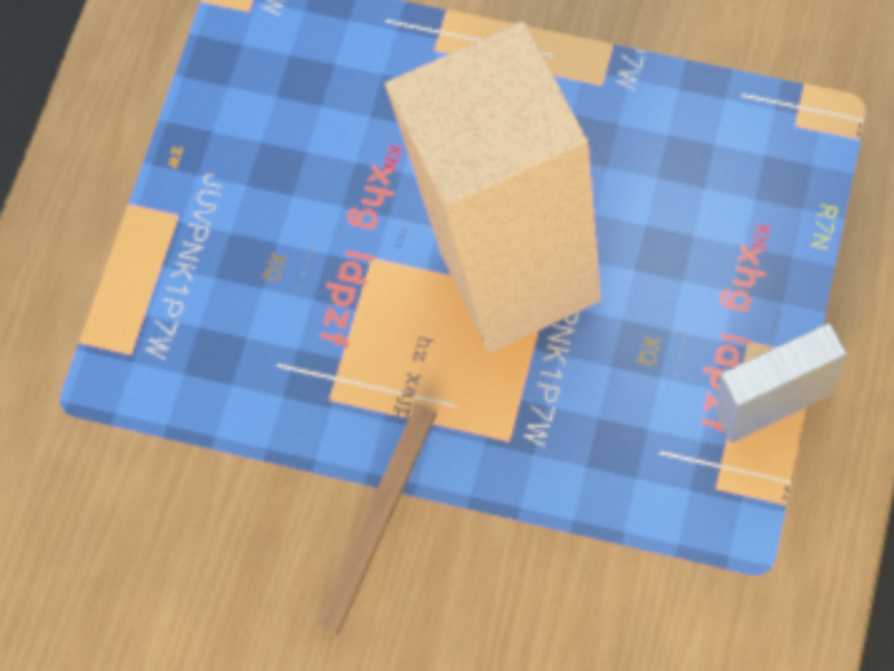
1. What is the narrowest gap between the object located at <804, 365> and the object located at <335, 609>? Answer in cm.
15.8 centimeters.
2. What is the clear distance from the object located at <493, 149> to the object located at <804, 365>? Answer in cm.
9.4 centimeters.
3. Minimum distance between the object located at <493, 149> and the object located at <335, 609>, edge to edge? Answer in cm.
4.5 centimeters.
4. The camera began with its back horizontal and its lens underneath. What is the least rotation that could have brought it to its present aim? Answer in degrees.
18 deg.
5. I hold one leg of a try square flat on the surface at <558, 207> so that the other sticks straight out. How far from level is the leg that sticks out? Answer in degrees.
0 deg.
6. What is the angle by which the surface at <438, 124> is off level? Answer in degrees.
0 deg.
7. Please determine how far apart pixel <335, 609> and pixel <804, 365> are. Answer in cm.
28.8 centimeters.
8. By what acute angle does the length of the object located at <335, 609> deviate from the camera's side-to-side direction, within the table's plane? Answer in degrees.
66 deg.
